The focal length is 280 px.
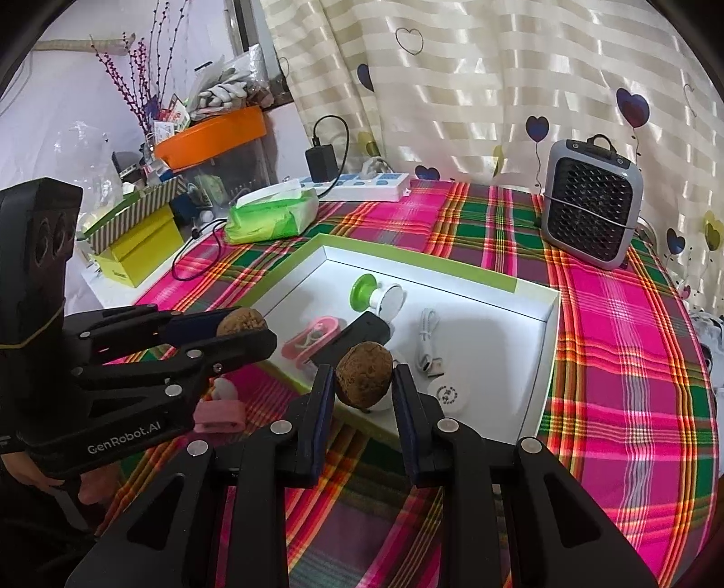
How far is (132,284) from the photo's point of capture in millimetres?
377

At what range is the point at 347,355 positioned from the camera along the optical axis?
0.118m

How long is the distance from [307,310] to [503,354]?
0.569 feet

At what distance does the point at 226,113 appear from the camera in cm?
39.4

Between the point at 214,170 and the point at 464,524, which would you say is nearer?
the point at 464,524

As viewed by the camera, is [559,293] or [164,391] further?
[559,293]

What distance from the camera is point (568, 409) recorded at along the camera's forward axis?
0.459ft

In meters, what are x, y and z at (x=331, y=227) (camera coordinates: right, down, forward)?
(-0.040, -0.105, 0.374)

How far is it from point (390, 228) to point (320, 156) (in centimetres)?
20.9

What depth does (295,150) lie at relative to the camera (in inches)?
21.96

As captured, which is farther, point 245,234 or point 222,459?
point 245,234

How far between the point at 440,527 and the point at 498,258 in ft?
0.841

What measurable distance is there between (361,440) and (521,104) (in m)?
0.458

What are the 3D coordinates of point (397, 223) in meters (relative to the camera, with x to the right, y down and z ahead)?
(0.049, -0.105, 0.355)

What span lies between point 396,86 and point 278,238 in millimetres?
311

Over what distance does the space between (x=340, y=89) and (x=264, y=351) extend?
0.472 metres

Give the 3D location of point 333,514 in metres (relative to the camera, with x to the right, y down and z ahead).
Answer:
(-0.015, 0.121, 0.125)

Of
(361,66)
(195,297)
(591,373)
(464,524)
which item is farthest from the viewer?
(361,66)

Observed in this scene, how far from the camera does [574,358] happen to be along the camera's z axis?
0.164 meters

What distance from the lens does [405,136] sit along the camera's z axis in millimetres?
418

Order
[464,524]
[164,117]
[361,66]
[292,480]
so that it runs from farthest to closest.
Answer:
1. [164,117]
2. [361,66]
3. [292,480]
4. [464,524]

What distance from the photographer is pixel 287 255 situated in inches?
13.30

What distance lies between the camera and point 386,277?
0.881 feet
